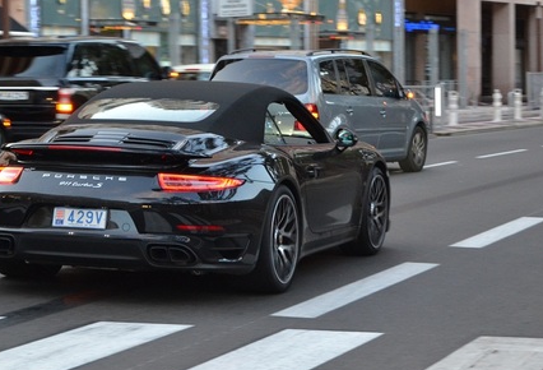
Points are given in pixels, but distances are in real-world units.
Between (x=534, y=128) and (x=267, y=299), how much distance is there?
31.4 m

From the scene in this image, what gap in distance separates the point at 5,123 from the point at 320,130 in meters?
9.61

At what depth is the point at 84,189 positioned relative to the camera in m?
8.97

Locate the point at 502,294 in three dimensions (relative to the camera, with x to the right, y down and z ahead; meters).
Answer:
(1.48, 0.70, 9.66)

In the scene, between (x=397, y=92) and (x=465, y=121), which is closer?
(x=397, y=92)

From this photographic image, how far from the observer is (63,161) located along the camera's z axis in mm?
9163

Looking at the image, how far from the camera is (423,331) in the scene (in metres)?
8.24

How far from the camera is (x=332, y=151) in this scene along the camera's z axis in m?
10.7

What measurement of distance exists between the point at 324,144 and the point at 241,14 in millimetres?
20616

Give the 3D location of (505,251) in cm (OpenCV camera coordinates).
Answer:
(185, 53, 1195)

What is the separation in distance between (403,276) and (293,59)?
25.6 feet

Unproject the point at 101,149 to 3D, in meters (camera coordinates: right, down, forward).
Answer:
(-1.02, -0.21, 8.97)

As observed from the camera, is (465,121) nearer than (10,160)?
No

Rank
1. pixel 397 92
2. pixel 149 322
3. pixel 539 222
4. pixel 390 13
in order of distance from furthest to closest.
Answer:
1. pixel 390 13
2. pixel 397 92
3. pixel 539 222
4. pixel 149 322

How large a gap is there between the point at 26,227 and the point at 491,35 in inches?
2234

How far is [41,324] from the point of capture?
8.30 meters

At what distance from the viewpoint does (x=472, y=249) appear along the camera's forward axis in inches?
476

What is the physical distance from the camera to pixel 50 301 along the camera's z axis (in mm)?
9090

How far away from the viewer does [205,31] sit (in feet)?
148

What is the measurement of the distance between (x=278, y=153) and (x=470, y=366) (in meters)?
2.83

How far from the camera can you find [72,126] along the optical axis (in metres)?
9.61

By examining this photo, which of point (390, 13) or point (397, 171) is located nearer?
point (397, 171)

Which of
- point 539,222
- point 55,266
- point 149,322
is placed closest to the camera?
point 149,322
